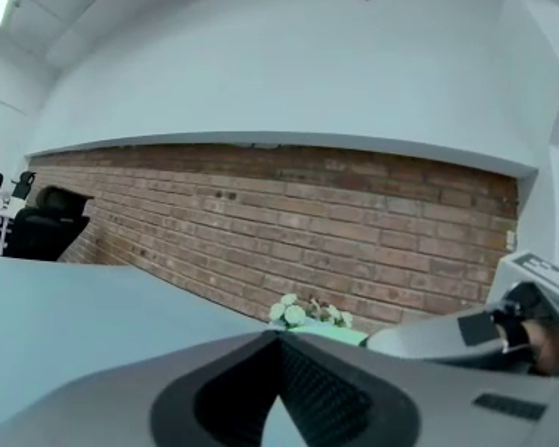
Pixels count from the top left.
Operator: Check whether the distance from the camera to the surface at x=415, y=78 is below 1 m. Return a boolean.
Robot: true
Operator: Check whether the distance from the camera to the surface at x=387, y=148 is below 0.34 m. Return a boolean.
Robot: false
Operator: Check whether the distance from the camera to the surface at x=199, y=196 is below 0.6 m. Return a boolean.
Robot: false
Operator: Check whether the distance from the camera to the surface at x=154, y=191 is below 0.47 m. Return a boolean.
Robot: false
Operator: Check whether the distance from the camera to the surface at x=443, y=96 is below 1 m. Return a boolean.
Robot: true
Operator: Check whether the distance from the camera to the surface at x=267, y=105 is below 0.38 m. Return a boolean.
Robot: false
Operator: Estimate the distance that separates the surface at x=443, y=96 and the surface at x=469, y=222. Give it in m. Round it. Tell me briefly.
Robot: From the surface at x=443, y=96 to the surface at x=469, y=222 it is 0.41 m.
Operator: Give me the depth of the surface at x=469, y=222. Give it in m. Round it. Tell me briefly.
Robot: The surface at x=469, y=222 sits 0.59 m from the camera.
